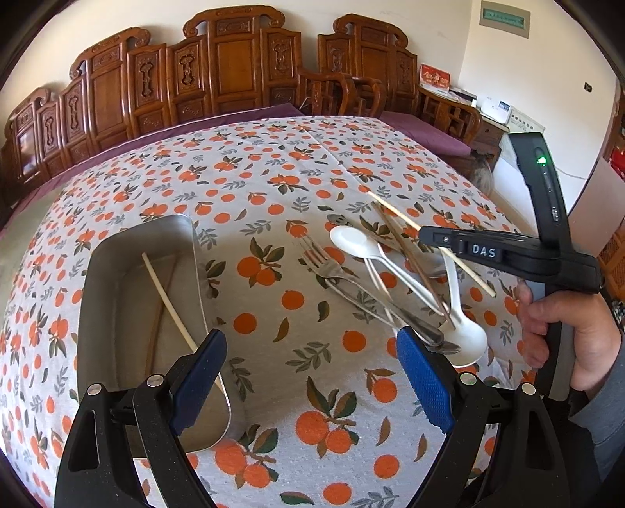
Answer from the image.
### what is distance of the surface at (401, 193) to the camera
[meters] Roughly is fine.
0.36 m

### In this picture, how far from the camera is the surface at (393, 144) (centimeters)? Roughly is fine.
51 cm

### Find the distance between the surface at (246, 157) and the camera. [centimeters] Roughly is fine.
40 cm

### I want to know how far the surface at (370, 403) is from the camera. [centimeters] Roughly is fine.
16 cm

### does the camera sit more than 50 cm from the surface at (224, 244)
no

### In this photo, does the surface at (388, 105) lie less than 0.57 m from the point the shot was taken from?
no

